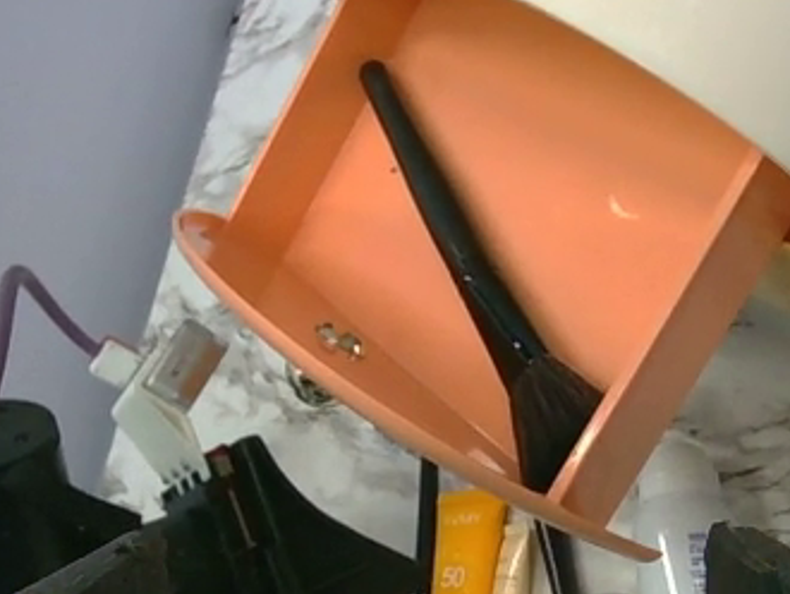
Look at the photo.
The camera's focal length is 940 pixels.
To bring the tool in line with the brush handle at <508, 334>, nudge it right.
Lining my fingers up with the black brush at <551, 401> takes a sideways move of 2.5 centimeters right.
